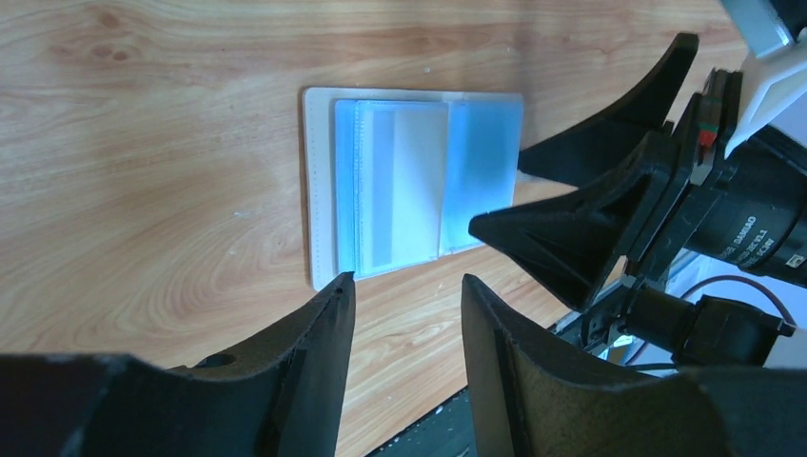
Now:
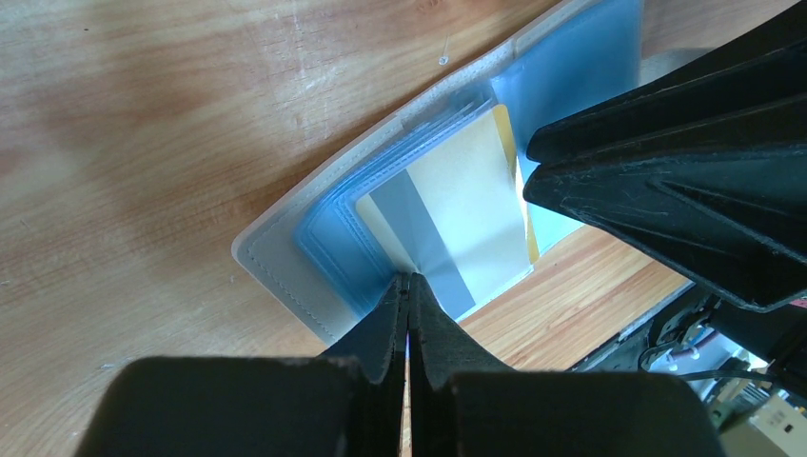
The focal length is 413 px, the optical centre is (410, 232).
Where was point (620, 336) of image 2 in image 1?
[557, 327]
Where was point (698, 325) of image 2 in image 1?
[617, 328]
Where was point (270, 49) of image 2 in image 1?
[351, 46]
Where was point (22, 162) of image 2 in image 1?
[242, 74]
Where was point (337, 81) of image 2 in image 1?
[377, 68]
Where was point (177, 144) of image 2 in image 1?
[304, 82]
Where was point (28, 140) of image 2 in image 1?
[247, 64]
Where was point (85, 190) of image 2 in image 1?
[260, 96]
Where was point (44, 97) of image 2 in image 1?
[260, 46]
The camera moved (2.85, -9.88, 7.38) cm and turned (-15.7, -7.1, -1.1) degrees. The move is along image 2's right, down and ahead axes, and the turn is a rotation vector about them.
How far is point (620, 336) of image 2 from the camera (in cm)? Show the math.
Match in image 1: (557, 327)
Lens distortion: small
Corrected for the turn = (557, 327) rotated by (15.7, 7.1, 1.1) degrees = (612, 217)
Parallax in y = 217 - 336 = -119 px
Pixels from centre = 217 - 232 = -15 px
Depth = (focal length × move down - pixels from centre × move ahead) / parallax = (413 × (-9.88) - (-15) × 7.38) / (-119) = (-4080.44 - (-110.7)) / (-119) = -3969.74 / (-119) = 33.4 cm
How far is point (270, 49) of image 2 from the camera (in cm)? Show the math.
Match in image 1: (351, 46)
Lens distortion: small
Corrected for the turn = (351, 46) rotated by (15.7, 7.1, 1.1) degrees = (402, -112)
Parallax in y = -112 - 49 = -161 px
Pixels from centre = -112 - 232 = -344 px
Depth = (focal length × move down - pixels from centre × move ahead) / parallax = (413 × (-9.88) - (-344) × 7.38) / (-161) = (-4080.44 - (-2538.72)) / (-161) = -1541.72 / (-161) = 9.6 cm
